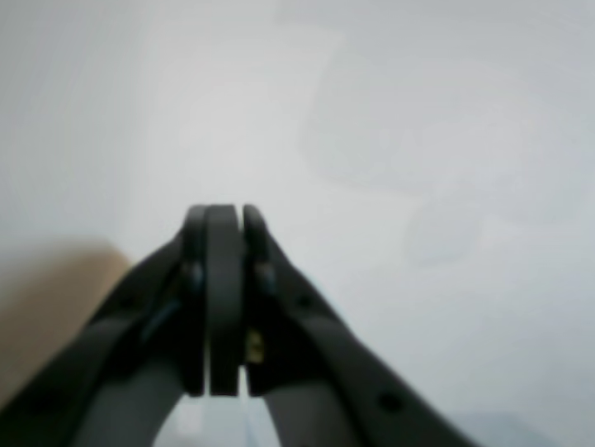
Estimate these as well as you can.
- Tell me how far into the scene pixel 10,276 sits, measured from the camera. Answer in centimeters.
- The camera is separated from pixel 10,276 by 17.0 centimeters.
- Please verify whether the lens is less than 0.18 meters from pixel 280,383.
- Yep
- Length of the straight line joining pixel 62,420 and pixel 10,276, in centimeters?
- In the real scene, pixel 62,420 and pixel 10,276 are separated by 14.7 centimeters, point to point.
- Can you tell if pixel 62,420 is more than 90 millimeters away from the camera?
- Nope
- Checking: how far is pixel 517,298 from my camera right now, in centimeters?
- From the viewpoint of this photo, pixel 517,298 is 17.0 centimeters away.
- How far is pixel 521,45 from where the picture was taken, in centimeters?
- The estimated depth of pixel 521,45 from the camera is 17.3 centimeters.
